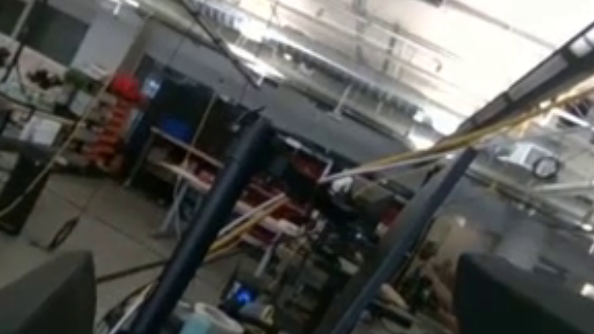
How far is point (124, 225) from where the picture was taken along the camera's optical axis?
15.567 ft

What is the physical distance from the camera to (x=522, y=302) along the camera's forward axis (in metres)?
0.09

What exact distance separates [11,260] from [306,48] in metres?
2.52

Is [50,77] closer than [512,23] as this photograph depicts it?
No

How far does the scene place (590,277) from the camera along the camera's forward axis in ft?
15.92

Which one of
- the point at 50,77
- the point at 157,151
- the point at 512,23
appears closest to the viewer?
the point at 512,23

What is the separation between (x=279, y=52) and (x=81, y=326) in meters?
4.92

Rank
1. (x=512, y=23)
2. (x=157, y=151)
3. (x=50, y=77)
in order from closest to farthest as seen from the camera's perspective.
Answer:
(x=512, y=23), (x=50, y=77), (x=157, y=151)

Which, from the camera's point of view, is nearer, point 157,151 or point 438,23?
point 438,23

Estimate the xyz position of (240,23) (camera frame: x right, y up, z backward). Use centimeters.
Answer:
(-42.7, 104.9, -487.9)

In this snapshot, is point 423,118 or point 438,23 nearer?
point 438,23

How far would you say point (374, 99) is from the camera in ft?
16.36

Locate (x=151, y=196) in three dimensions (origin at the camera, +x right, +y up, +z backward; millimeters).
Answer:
(-1108, -227, -4977)

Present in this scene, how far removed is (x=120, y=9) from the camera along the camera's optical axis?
481.1 cm

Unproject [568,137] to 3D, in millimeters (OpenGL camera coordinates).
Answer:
(1823, 204, -4780)

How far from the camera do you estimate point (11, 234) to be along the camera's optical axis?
3.98 m

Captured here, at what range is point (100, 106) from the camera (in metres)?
4.82

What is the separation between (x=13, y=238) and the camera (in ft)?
12.92

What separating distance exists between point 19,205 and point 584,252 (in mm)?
3809

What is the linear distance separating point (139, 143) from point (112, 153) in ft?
0.70

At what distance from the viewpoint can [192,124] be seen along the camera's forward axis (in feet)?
16.12

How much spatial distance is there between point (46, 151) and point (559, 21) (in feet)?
9.62

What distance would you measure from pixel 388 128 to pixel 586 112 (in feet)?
4.27
